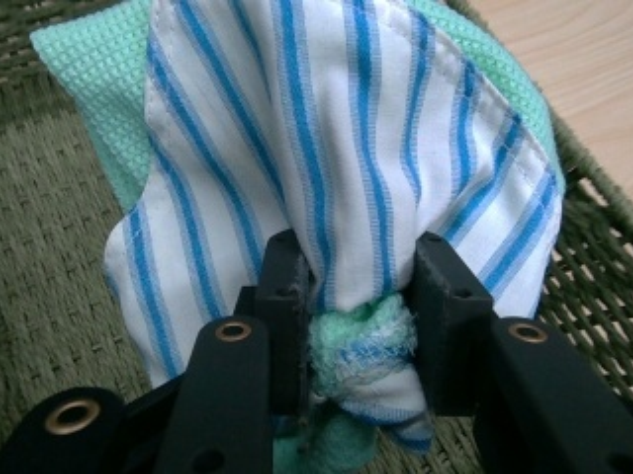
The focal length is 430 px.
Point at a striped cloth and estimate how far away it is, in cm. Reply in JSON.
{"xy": [339, 133], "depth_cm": 8.5}
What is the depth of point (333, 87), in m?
0.086
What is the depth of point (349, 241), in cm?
8.7
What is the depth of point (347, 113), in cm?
8.6
